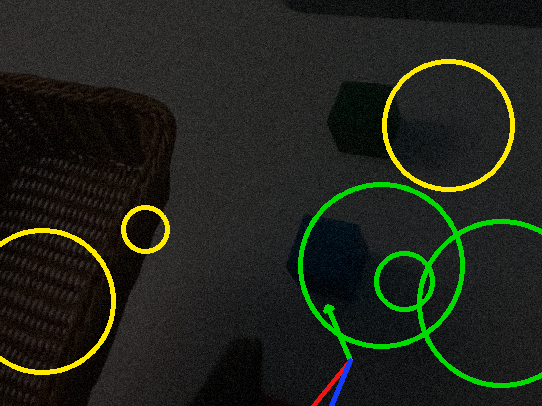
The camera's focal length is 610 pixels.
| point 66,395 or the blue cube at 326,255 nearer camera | point 66,395 |
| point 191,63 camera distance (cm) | 74 |
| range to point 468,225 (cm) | 51 |
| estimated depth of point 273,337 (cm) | 51 |
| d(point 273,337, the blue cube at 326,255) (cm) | 9 |
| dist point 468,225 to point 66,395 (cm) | 34 |
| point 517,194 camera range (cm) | 51 |
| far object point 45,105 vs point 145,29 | point 145,29 |
